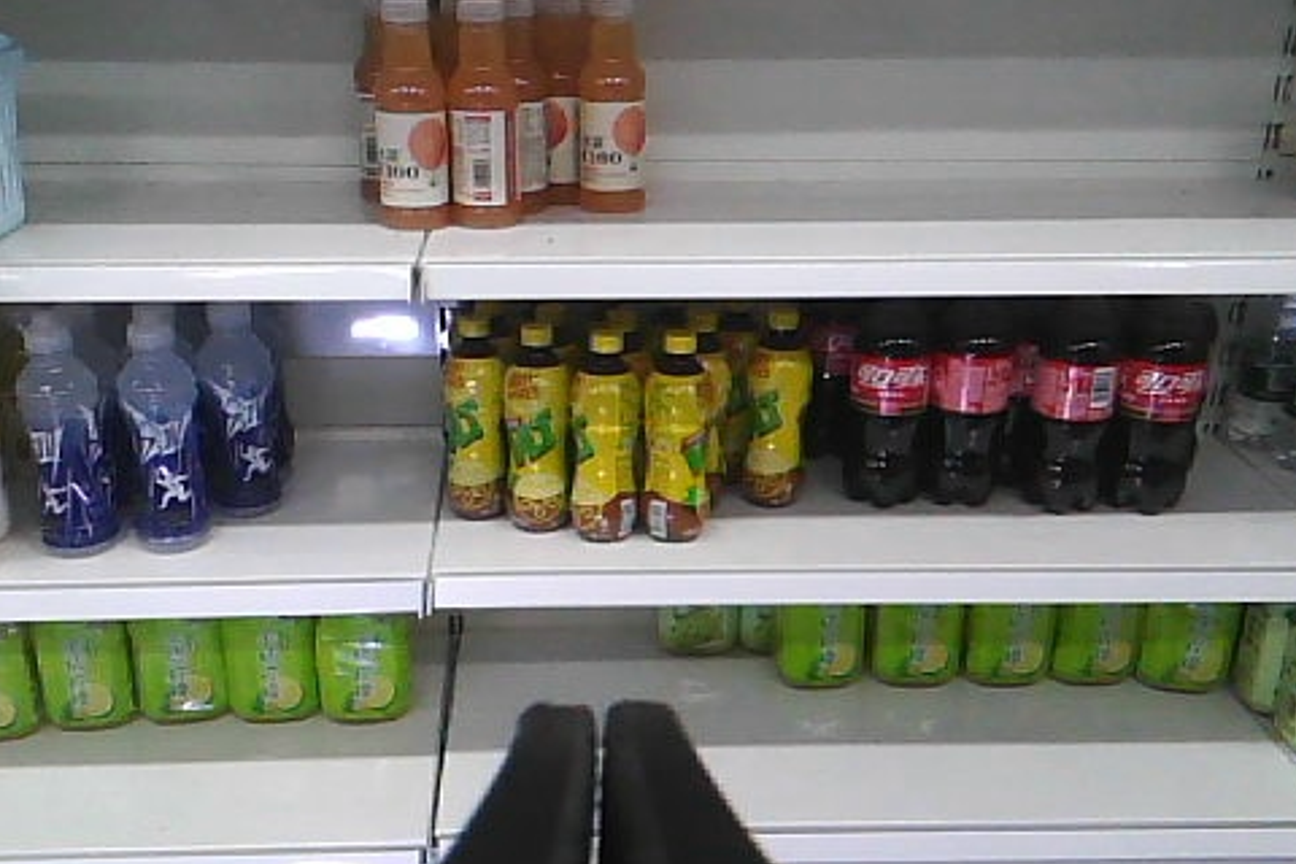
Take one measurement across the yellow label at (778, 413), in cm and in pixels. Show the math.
Physical size ≈ 12.9 cm
Opposite edges: (777, 474), (781, 353)
Size in pixels = sqrt((781 - 777)^2 + (474 - 353)^2) = 121 px
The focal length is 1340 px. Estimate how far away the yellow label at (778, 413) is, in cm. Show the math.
Depth = focal length * physical size / size in pixels = 1340 * 12.9 / 121 = 142.9 cm
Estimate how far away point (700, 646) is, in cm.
160.2
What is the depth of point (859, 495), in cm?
139.0
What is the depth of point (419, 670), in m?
1.571
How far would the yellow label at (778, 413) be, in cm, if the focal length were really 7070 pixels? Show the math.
Depth = focal length * physical size / size in pixels = 7070 * 12.9 / 121 = 753.7 cm
